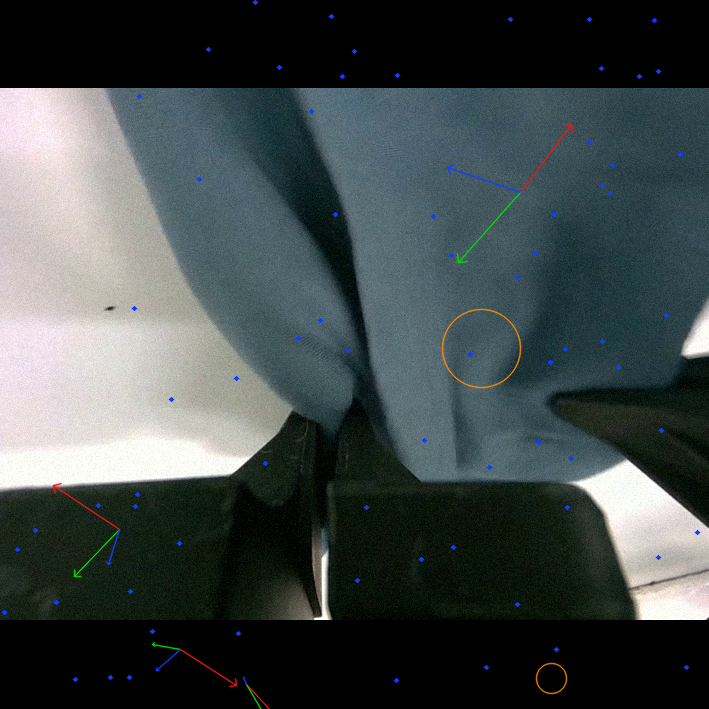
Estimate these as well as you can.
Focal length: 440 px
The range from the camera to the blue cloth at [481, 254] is 15.8cm.
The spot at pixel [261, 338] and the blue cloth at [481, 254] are 8.5cm apart.
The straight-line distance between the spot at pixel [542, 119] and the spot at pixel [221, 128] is 10.1cm.
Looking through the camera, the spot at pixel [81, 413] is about 17.4cm away.
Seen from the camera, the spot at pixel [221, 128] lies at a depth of 11.0cm.
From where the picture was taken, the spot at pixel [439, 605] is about 2.9cm away.
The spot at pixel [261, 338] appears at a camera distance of 12.5cm.
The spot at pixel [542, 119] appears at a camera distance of 14.1cm.
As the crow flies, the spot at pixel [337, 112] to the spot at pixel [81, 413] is 14.7cm.
